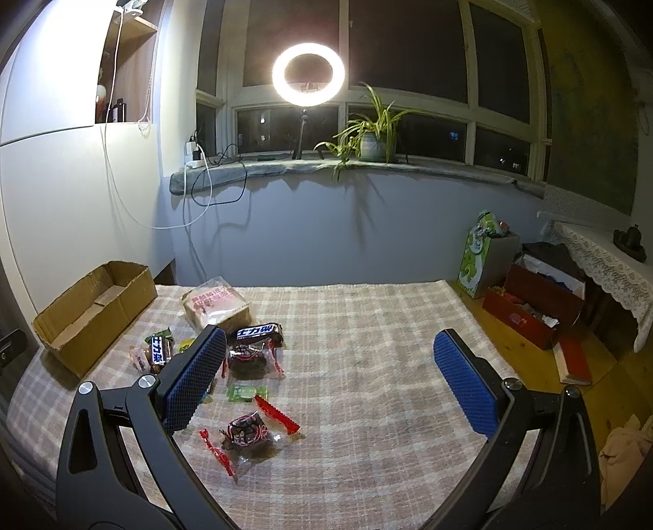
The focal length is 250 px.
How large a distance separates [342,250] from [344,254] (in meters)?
0.015

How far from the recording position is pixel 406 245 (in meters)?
0.865

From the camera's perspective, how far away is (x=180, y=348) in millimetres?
296

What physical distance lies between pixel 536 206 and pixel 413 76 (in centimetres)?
108.7

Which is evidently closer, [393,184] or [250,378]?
[250,378]

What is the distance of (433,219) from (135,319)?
0.899 metres

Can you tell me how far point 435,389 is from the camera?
0.250 m

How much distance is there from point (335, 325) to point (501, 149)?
1.877 metres

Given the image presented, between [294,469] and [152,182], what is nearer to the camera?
[294,469]

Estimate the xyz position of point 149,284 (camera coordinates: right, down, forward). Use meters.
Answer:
(-0.336, 0.051, 0.385)

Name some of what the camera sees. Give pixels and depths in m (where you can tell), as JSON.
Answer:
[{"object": "potted plant", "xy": [372, 138], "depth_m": 0.716}, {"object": "green candy", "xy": [245, 394], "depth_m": 0.247}, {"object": "bagged bread loaf", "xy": [216, 305], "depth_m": 0.338}, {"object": "plaid table cover", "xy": [367, 345], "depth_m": 0.328}, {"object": "green bag", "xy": [487, 224], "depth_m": 0.751}, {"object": "empty open cardboard box", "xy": [87, 311]}]

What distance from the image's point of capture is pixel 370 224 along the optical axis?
32.70 inches

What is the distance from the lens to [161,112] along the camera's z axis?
0.628 meters

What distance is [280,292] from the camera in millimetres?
449

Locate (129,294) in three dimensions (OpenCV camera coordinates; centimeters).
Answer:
(-33.8, 6.2, 32.6)

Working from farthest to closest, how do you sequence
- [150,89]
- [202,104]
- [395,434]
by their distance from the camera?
[202,104] > [150,89] > [395,434]

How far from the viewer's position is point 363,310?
40.1 cm

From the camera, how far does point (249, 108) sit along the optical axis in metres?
1.294
